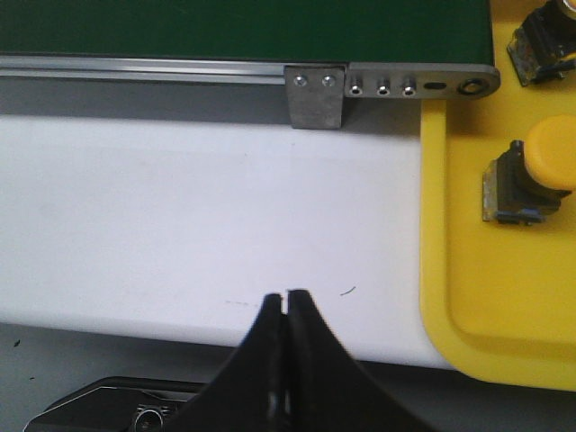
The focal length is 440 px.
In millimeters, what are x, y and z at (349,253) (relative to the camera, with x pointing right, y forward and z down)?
(40, 275, 30)

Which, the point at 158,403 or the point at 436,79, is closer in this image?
the point at 436,79

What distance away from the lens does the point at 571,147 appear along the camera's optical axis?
0.676 ft

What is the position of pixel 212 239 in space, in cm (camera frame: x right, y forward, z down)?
(-4.6, 28.5, 2.2)

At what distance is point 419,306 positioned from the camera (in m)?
0.238

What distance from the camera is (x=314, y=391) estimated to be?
0.070 meters

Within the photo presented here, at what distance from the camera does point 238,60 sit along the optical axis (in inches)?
9.54

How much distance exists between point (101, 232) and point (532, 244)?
0.269 meters

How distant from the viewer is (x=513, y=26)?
0.315 metres

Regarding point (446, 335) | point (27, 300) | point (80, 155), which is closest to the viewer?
point (446, 335)

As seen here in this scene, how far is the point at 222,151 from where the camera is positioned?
303 millimetres

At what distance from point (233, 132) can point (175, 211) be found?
0.221 feet

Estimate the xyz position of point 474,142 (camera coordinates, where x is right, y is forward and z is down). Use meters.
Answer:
(0.124, 0.291, -0.041)

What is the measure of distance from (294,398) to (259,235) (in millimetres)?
193

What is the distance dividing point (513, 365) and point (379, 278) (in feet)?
0.266

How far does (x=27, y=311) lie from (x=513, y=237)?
30.2 centimetres

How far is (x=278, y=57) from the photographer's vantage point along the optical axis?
241 mm

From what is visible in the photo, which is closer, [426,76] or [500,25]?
[426,76]

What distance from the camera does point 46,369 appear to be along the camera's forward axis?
3.070 feet

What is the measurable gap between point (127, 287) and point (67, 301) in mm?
38

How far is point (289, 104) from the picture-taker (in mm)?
274

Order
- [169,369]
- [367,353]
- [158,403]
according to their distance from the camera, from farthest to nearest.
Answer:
[169,369], [158,403], [367,353]

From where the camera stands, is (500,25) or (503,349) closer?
(503,349)
